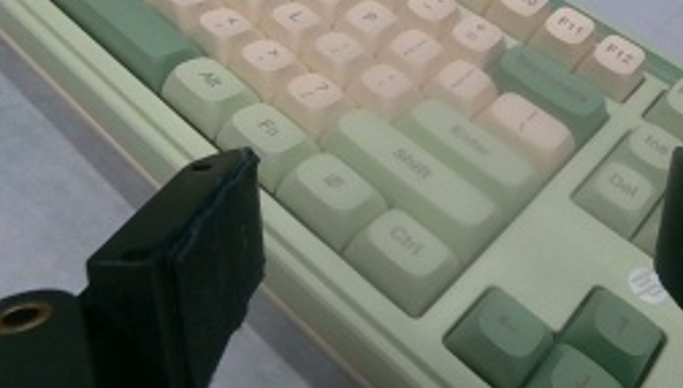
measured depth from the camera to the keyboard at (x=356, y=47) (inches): 7.0
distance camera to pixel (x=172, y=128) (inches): 6.3
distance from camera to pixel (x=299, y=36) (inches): 7.0
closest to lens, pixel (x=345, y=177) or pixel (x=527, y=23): pixel (x=345, y=177)
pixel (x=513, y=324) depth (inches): 4.9
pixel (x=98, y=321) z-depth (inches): 2.8
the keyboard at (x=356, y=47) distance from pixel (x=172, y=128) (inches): 2.3
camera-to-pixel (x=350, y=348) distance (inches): 5.3
